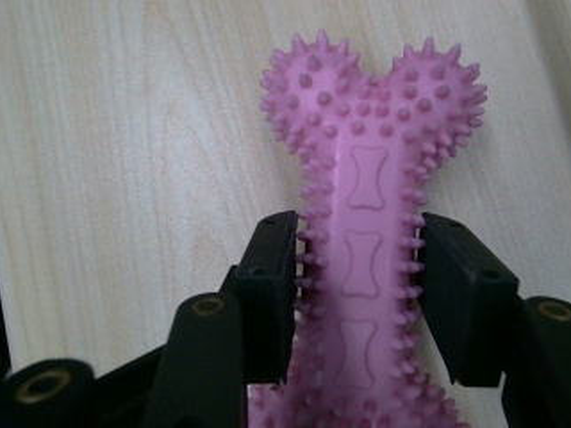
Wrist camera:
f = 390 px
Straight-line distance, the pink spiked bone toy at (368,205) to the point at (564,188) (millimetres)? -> Measured point to point, the pink spiked bone toy at (368,205) and the point at (564,188) are 76 millimeters apart.
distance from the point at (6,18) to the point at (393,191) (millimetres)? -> Measured in 3D, the distance from the point at (6,18) to the point at (393,191) is 150 millimeters.
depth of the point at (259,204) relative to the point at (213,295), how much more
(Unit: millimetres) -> Along the viewing axis, the point at (259,204) lies beyond the point at (213,295) by 53 millimeters.
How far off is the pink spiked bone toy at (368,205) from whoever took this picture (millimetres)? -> The camera sees the pink spiked bone toy at (368,205) at a depth of 78 millimeters.
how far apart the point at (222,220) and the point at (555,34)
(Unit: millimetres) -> The real-world distance between the point at (222,220) and the point at (555,34) is approximately 121 millimeters.
